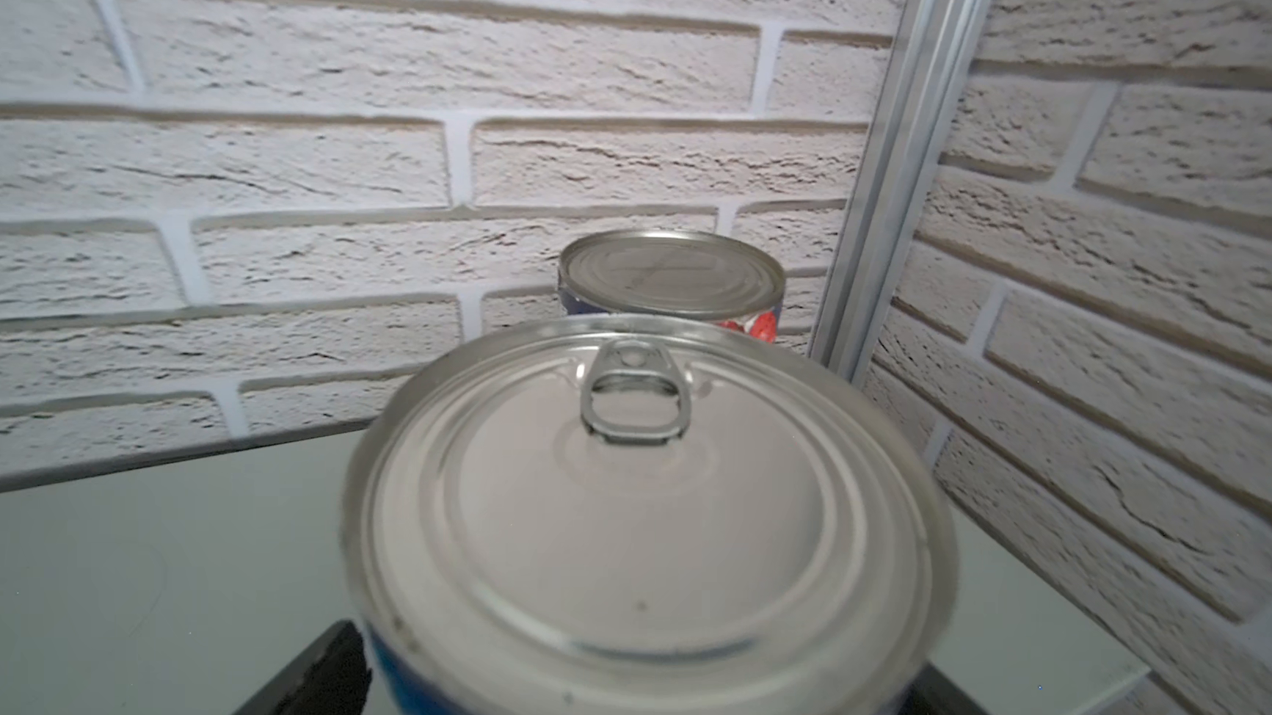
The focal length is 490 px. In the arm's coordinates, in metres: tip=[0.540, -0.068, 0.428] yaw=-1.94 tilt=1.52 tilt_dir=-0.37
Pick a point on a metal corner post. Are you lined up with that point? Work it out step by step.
Metal corner post: at (888, 160)
Spot straight below the gripper: below the picture
Error right in the picture ≈ 0.193 m
Error up in the picture ≈ 0.289 m
Picture right, in the arm's axes = (cos(yaw), sin(yaw)) = (cos(-1.94), sin(-1.94)) = (-0.361, -0.933)
Picture up, in the arm's axes = (-sin(yaw), cos(yaw)) = (0.933, -0.361)
Move = error right × picture right + error up × picture up = 0.193 × (-0.361, -0.933) + 0.289 × (0.933, -0.361) = (0.200, -0.284) m
Goal = tip + move = (0.540, -0.068) + (0.200, -0.284) = (0.740, -0.352) m
Length of the move = √(0.200² + (-0.284)²) = 0.347 m
Lined up (within 0.02 m)? 0.347 ≥ 0.02, so no
